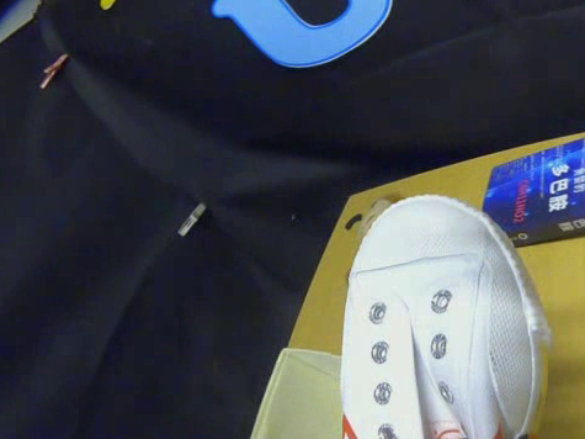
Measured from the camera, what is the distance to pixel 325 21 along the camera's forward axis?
701 millimetres

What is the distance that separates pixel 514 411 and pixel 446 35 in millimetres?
696

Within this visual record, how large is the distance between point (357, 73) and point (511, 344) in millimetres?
747

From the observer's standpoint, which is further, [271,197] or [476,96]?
[271,197]

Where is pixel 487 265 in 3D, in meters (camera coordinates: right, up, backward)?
(0.070, -0.019, -0.132)

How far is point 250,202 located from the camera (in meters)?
1.162

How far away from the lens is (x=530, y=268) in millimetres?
454

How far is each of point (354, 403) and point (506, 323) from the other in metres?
0.071

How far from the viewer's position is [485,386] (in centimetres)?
11.4

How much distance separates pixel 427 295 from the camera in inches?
5.63

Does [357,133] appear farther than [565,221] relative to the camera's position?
Yes

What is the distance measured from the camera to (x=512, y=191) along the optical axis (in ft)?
1.719

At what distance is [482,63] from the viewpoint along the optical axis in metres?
0.618

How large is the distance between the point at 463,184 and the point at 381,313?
0.620 m

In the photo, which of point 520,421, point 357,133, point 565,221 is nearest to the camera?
point 520,421

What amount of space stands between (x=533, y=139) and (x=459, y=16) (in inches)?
12.59

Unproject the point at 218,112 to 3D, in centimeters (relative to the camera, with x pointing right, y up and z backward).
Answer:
(-21.6, 30.3, -100.6)

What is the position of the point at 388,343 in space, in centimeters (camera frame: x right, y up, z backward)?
(3.5, -5.4, -14.4)

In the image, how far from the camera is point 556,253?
437 millimetres

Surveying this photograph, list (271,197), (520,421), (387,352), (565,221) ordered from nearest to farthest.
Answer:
(520,421)
(387,352)
(565,221)
(271,197)

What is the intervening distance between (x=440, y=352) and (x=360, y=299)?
4.5 centimetres

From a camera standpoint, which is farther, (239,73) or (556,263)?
(239,73)

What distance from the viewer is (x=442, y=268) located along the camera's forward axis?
144 millimetres
